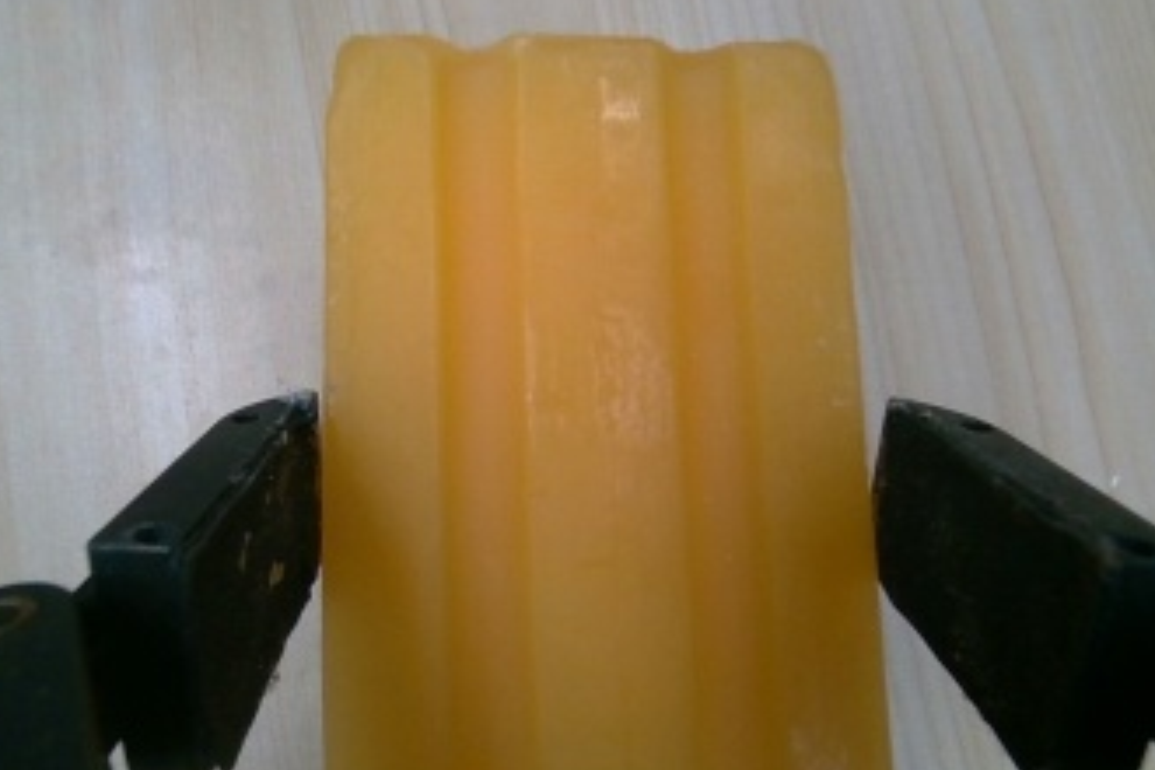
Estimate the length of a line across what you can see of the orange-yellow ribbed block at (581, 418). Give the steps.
Real span ~ 6.3 cm
Opposite edges: (322, 422), (858, 415)
Apparent span = sqrt((858 - 322)**2 + (422 - 415)**2) = 536 px
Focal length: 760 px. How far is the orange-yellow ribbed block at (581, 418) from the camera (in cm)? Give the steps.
Depth = focal length * real span / apparent span = 760 * 6.3 / 536 = 8.9 cm
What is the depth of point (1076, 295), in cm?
19.3
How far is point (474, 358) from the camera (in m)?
0.10
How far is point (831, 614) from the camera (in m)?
0.09
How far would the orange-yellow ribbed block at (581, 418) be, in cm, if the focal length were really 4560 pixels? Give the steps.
Depth = focal length * real span / apparent span = 4560 * 6.3 / 536 = 53.6 cm
